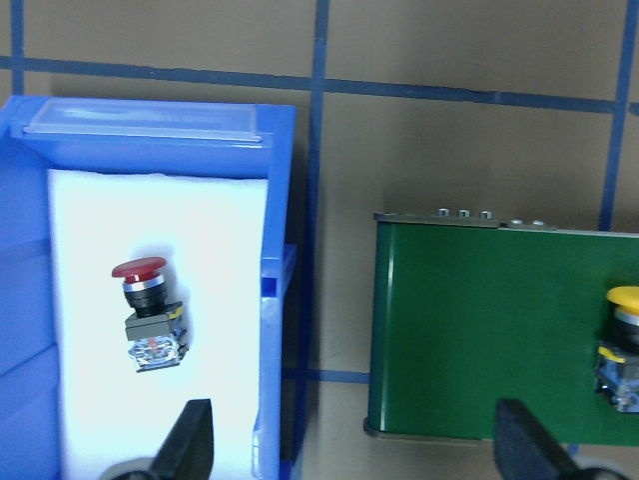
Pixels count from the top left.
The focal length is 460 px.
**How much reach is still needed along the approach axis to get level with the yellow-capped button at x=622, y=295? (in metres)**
0.15 m

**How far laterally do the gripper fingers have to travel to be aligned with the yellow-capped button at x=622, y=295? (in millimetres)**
Right 186 mm

